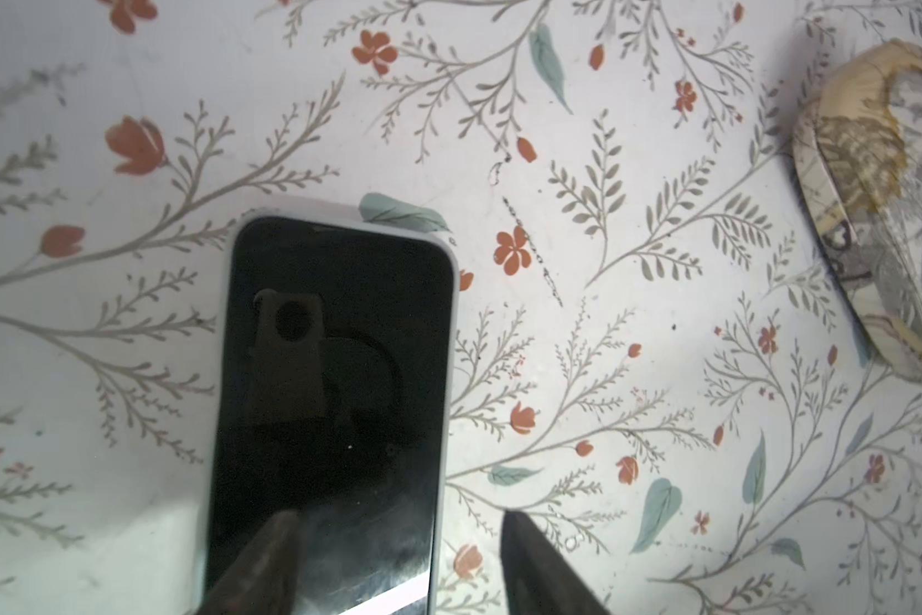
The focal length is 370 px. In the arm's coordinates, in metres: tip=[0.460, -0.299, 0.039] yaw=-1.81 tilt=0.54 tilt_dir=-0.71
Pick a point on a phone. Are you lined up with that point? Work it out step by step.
Phone: pixel (333, 418)
Spot straight below the gripper: (387, 493)
Offset right in the picture ~ -0.017 m
Offset up in the picture ~ 0.023 m
Picture right, in the arm's axes = (cos(yaw), sin(yaw)) = (cos(-1.81), sin(-1.81)) = (-0.237, -0.972)
Picture up, in the arm's axes = (-sin(yaw), cos(yaw)) = (0.972, -0.237)
Move = offset right * picture right + offset up * picture up = -0.017 * (-0.237, -0.972) + 0.023 * (0.972, -0.237) = (0.026, 0.011) m
Goal = tip + move = (0.460, -0.299) + (0.026, 0.011) = (0.486, -0.288) m
Distance to move = sqrt(0.026**2 + 0.011**2) = 0.028 m
Lined up (within 0.02 m)? 0.028 >= 0.02, so no
